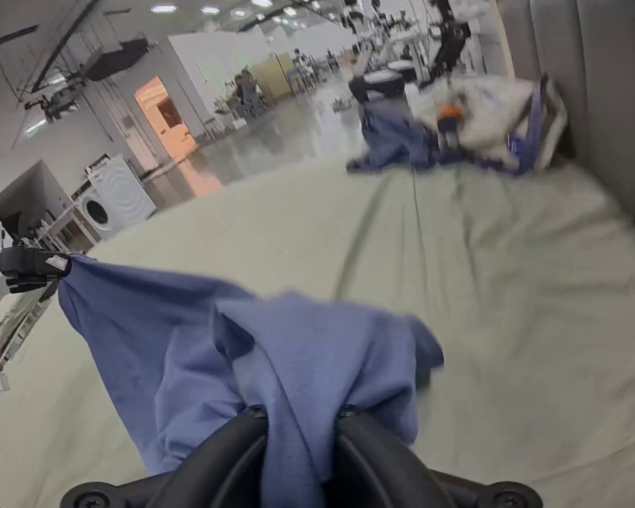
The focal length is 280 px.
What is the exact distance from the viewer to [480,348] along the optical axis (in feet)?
0.76

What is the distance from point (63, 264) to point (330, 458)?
416 millimetres

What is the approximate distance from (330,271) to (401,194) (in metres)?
0.21

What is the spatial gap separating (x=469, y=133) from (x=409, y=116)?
0.18 meters

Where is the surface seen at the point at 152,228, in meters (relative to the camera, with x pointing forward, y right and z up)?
(0.899, -0.604, 0.106)

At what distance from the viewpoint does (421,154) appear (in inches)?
21.24

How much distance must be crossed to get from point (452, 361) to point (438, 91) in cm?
61.9

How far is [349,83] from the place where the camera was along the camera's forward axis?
10.828 feet

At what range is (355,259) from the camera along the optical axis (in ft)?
1.29

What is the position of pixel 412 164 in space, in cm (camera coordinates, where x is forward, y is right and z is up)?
(54.4, 20.0, 19.1)

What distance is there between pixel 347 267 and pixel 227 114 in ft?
22.41

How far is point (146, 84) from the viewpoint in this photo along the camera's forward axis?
536.0cm

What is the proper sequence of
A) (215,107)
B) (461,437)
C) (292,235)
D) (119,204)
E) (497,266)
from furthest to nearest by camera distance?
(215,107) > (119,204) > (292,235) > (497,266) > (461,437)

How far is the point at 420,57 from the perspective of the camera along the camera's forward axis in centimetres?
318.0

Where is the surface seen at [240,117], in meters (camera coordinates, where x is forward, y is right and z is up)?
(5.983, -1.786, 3.315)

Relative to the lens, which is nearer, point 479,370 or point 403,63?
point 479,370

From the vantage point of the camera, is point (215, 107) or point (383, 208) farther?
point (215, 107)

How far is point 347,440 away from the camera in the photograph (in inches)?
2.73

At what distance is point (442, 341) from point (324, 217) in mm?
322

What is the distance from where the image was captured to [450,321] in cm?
26.7

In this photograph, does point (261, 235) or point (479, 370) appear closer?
point (479, 370)

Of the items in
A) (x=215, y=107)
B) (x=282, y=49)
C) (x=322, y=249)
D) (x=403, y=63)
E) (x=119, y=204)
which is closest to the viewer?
(x=322, y=249)

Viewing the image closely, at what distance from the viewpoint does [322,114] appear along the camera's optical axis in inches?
148.34
